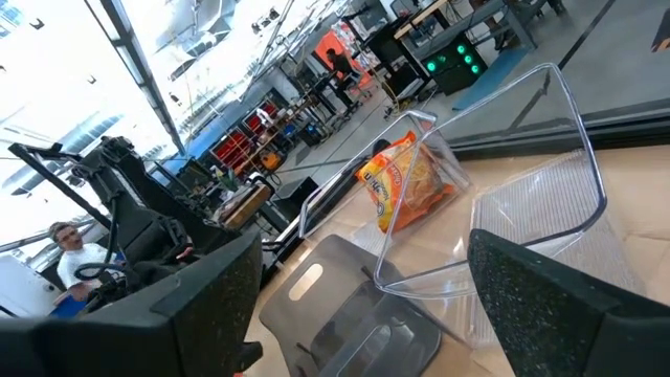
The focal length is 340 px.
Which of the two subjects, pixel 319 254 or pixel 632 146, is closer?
pixel 632 146

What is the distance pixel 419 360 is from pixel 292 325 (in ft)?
0.64

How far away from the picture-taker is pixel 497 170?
45.1cm

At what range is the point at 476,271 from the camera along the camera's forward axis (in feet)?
0.33

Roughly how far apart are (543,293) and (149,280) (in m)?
0.43

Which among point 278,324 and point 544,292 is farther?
point 278,324

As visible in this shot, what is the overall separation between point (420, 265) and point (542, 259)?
1.166 feet

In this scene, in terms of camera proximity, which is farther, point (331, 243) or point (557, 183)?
point (331, 243)

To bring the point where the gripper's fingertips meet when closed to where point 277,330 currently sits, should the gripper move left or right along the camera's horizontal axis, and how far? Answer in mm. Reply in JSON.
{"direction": "left", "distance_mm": 82}

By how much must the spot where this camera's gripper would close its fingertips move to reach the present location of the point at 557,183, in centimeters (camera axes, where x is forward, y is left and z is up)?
(24.2, -22.3, 2.2)

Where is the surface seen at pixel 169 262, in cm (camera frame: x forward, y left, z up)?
(43.0, 21.2, -9.6)

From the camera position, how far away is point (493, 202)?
0.41 m

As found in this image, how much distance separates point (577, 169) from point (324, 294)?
1.083 feet

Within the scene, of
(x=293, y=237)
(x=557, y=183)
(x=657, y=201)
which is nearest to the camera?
(x=657, y=201)

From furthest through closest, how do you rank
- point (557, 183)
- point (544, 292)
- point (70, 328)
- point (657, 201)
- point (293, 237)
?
point (293, 237) > point (557, 183) > point (657, 201) > point (544, 292) > point (70, 328)

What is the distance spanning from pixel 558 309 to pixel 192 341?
0.07 meters

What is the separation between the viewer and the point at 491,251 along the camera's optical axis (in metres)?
0.09

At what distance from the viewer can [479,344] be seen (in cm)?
28.0

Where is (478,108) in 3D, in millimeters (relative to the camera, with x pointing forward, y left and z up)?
(421, -180, 98)

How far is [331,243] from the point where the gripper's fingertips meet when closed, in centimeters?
35.2

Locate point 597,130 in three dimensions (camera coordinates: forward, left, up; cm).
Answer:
(34.3, -26.9, 5.8)

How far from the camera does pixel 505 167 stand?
17.41 inches

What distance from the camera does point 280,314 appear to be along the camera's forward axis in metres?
0.43

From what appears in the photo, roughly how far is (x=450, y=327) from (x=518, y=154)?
250 millimetres

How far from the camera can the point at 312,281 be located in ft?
1.48

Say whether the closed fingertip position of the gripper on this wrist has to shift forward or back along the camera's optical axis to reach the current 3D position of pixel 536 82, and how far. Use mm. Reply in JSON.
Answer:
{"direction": "forward", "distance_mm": 245}

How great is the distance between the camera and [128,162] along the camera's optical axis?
0.56m
